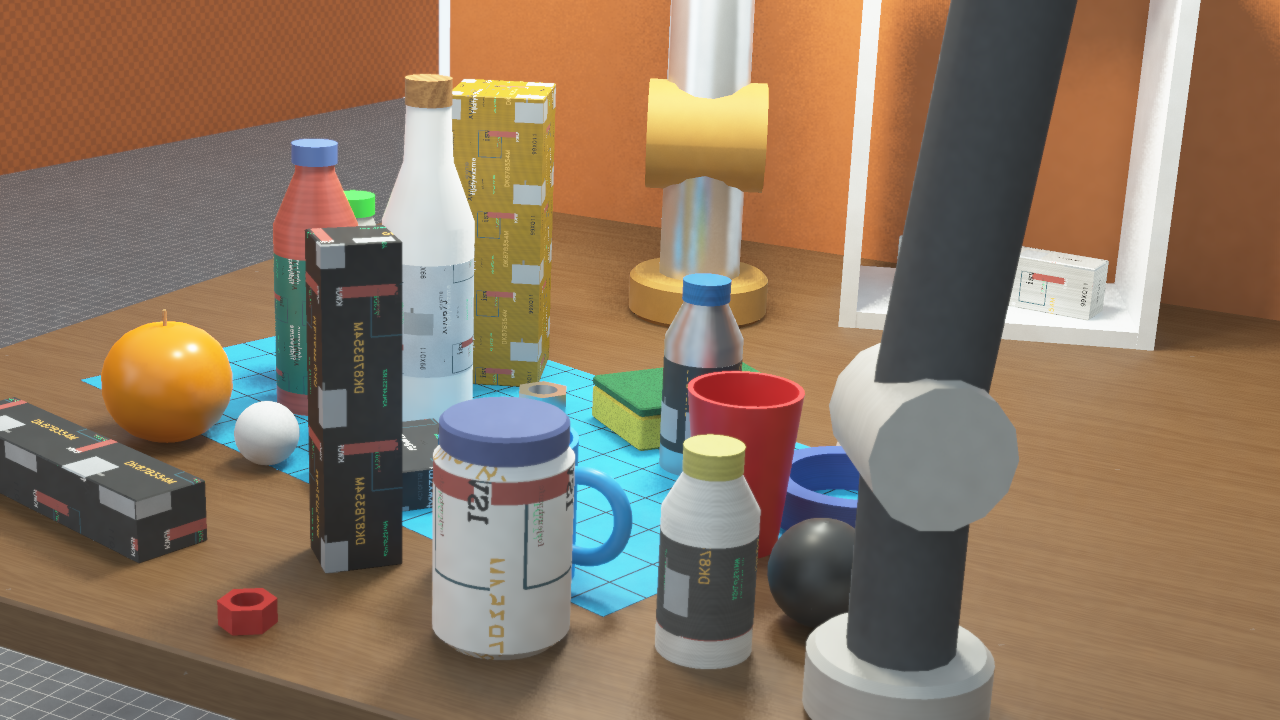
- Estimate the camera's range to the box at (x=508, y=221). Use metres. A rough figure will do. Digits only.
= 1.23
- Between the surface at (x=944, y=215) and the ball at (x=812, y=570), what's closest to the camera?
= surface at (x=944, y=215)
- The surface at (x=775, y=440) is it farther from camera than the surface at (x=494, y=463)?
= yep
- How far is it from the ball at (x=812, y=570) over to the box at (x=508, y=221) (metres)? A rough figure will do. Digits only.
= 0.44
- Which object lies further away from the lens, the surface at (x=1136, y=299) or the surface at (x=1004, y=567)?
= surface at (x=1136, y=299)
